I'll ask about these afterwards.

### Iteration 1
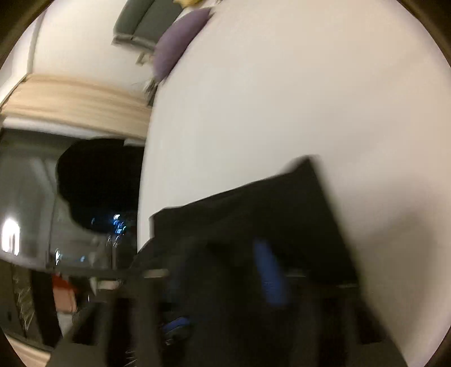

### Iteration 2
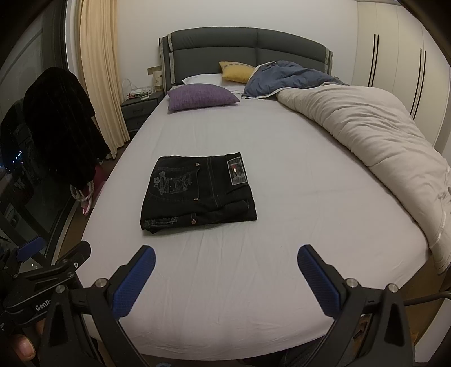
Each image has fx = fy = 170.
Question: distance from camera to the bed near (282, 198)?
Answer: 0.48m

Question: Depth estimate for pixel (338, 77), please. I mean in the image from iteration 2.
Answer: 1.76m

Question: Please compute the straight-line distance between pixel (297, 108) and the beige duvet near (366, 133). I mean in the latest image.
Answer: 0.55m

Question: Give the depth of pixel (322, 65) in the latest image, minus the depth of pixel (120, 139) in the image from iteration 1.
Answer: 0.42m

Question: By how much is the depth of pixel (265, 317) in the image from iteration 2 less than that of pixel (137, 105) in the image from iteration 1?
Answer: 1.25m

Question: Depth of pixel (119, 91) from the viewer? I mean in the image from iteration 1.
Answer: 1.46m

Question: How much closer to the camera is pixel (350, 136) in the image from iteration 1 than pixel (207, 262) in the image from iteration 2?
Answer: 0.24m

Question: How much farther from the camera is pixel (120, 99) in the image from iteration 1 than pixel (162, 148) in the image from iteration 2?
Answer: 0.73m

